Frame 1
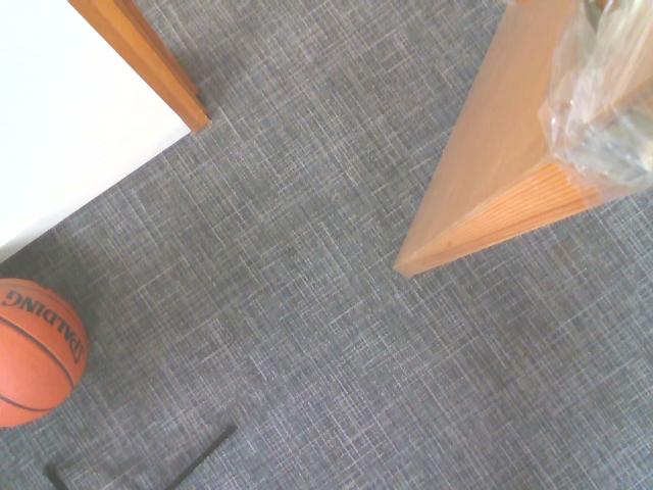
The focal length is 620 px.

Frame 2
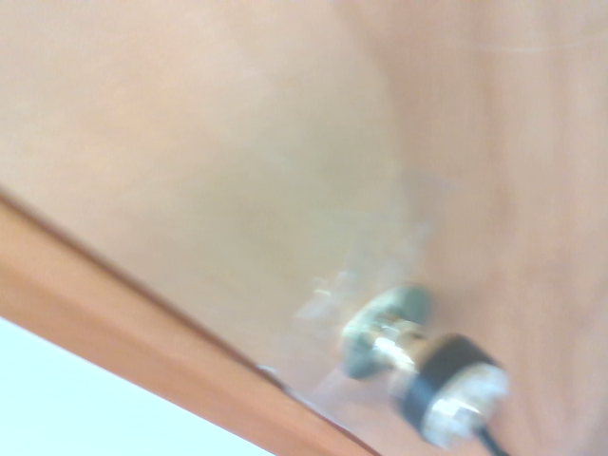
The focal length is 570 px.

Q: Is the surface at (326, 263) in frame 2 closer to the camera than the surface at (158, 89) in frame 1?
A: Yes
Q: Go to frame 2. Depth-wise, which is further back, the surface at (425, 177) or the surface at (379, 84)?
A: The surface at (425, 177)
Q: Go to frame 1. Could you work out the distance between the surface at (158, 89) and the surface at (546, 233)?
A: ~657 mm
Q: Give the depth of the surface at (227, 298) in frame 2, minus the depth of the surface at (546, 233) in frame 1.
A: -725 mm
